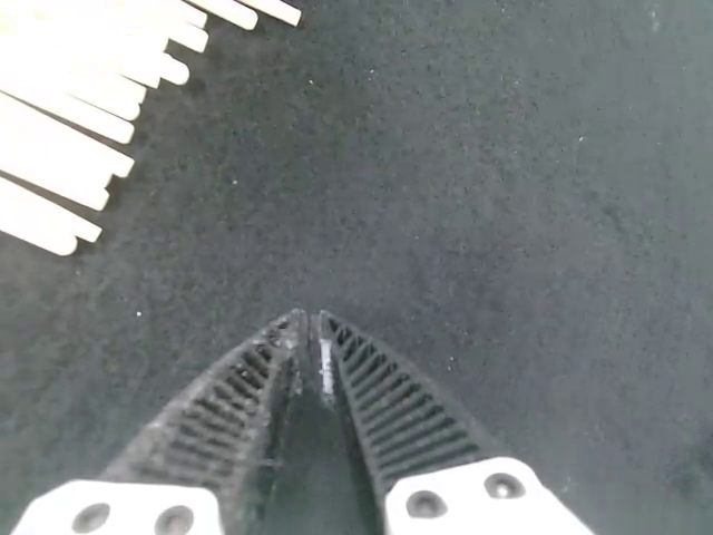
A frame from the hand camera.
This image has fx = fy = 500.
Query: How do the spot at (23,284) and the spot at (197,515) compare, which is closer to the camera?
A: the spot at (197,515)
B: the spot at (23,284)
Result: A: the spot at (197,515)
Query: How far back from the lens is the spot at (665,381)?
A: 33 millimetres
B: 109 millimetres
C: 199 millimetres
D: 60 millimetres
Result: C: 199 millimetres
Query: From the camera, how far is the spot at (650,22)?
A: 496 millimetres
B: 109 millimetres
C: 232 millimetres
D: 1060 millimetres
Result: C: 232 millimetres
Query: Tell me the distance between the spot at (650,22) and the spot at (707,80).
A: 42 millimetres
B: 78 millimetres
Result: A: 42 millimetres
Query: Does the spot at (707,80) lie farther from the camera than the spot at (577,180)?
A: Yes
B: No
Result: A: Yes
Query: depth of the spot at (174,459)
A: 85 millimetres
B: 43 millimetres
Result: A: 85 millimetres
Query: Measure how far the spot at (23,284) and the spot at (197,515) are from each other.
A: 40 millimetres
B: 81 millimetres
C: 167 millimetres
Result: B: 81 millimetres
